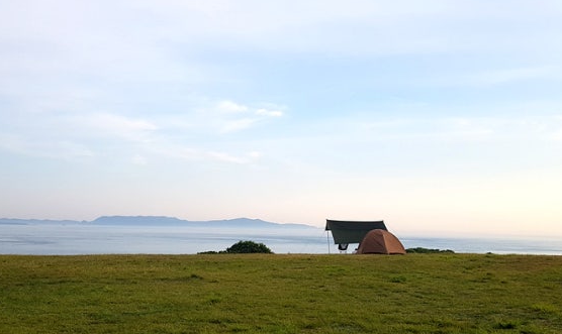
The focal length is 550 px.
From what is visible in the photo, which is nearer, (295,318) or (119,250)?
(295,318)

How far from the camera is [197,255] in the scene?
2883 centimetres

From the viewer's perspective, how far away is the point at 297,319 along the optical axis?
450 inches

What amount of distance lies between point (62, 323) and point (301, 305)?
17.7 feet

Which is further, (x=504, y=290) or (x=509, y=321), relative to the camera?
(x=504, y=290)

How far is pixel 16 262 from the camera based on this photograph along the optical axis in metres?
23.1

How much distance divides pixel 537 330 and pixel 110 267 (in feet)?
52.3

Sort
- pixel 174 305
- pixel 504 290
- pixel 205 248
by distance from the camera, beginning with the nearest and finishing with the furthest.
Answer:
pixel 174 305, pixel 504 290, pixel 205 248

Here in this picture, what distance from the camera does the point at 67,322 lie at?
10.9m

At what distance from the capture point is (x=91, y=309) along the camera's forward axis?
40.9ft

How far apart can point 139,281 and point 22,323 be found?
7014 mm

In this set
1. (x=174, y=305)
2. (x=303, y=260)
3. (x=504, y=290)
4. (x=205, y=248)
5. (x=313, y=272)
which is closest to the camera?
(x=174, y=305)

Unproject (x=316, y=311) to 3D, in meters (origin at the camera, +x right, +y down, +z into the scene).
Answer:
(0.81, 3.26, 12.50)

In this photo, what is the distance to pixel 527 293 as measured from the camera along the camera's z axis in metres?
15.6

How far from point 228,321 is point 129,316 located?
2199 mm

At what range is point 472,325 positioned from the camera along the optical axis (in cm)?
1097

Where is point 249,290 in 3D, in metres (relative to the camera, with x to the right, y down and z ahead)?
(-0.91, 3.54, 15.88)

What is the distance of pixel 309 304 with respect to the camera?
13.5 meters

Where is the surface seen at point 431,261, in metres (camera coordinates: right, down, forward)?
(6.58, 4.18, 24.41)

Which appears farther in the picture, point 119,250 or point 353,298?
point 119,250

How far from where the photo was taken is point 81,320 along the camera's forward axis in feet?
36.7

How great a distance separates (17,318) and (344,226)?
29.9 m

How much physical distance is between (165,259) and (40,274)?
7.26 m
